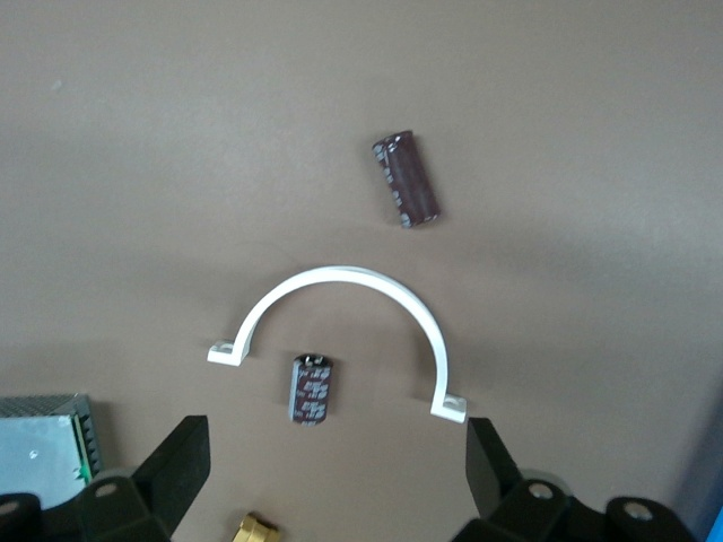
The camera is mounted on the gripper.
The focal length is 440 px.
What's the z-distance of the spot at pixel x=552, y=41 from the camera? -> 29.4 cm.
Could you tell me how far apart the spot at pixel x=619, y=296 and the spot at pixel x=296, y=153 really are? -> 26.1 cm.
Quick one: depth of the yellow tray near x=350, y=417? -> I can't see the yellow tray here.
